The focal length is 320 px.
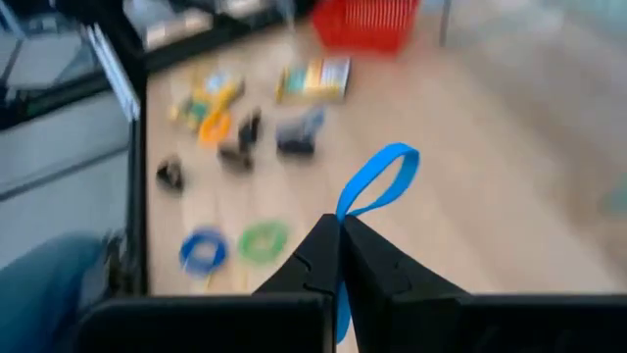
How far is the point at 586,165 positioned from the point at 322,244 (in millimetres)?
383

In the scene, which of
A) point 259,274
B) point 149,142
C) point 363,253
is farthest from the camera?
point 149,142

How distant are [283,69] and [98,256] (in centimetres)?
37.5

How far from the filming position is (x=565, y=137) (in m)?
0.356

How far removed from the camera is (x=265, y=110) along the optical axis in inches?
19.00

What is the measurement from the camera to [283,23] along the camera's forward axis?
61.3cm

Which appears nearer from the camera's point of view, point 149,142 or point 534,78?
point 534,78

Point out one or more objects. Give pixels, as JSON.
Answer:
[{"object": "blue band", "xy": [378, 183]}]

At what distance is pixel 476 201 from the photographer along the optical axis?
1.097ft

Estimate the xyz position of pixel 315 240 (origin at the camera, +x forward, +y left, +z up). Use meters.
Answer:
(0.083, -0.001, -0.017)

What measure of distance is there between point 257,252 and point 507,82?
388mm

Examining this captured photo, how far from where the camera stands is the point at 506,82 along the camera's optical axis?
41.9 cm

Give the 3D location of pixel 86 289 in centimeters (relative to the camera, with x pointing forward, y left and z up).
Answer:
(30.3, 21.7, -11.0)

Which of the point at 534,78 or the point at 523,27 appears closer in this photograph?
the point at 534,78

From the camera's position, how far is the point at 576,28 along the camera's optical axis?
1.473 ft

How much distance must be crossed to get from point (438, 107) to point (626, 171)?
0.201m

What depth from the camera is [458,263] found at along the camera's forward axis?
0.993 feet

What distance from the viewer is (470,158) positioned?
365 millimetres
